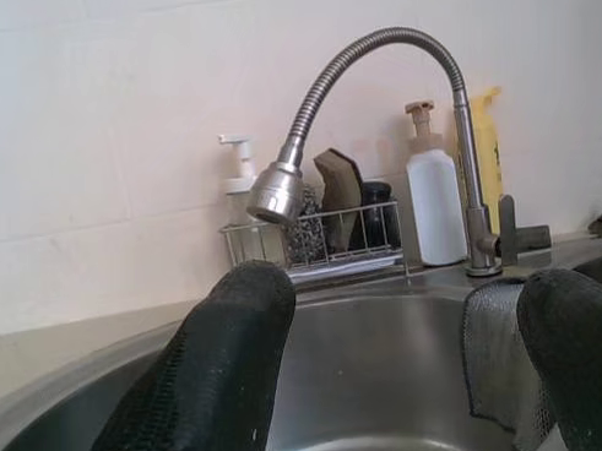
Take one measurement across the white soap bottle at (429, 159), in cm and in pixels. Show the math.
Actual size ≈ 18.5 cm
Edges: (420, 102), (446, 264)
Size in the image = √((446 - 420)² + (264 - 102)²) = 164 px
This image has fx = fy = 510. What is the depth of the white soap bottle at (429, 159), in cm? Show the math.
Depth = focal length · actual size / size in the image = 510 · 18.5 / 164 = 57.5 cm
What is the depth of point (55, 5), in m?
0.56
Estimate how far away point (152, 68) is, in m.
0.58
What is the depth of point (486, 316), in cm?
44.1
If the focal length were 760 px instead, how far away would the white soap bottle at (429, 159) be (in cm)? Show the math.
Depth = focal length · actual size / size in the image = 760 · 18.5 / 164 = 85.7 cm
